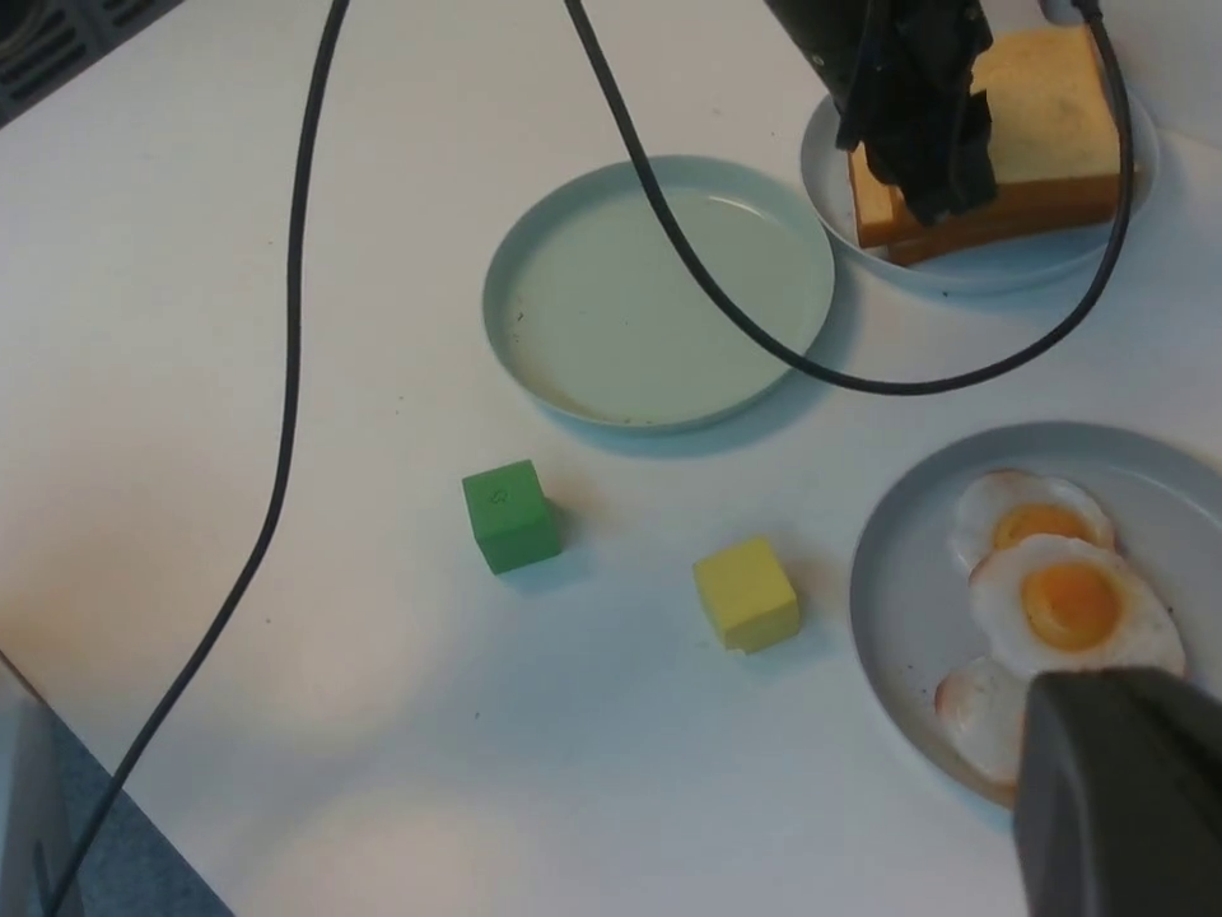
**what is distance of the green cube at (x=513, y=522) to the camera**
Approx. 52 centimeters.

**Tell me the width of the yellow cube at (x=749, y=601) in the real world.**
Approx. 4 centimeters.

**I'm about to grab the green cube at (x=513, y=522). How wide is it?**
Approx. 4 centimeters.

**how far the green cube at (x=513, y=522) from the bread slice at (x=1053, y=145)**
Approx. 33 centimeters.

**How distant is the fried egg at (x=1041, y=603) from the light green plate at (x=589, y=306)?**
Approx. 28 centimeters.

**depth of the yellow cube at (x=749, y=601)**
Approx. 48 centimeters.

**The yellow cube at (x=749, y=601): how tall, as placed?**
Approx. 4 centimeters.

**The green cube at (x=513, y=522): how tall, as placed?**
Approx. 3 centimeters.

